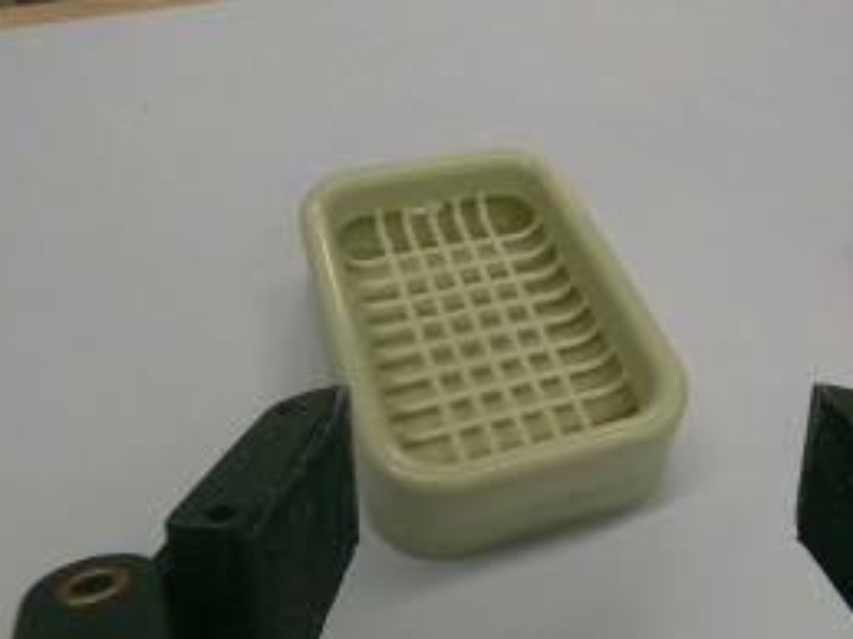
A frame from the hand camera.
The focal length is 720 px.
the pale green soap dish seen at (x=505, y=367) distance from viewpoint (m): 0.206
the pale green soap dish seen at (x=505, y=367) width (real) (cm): 8.3
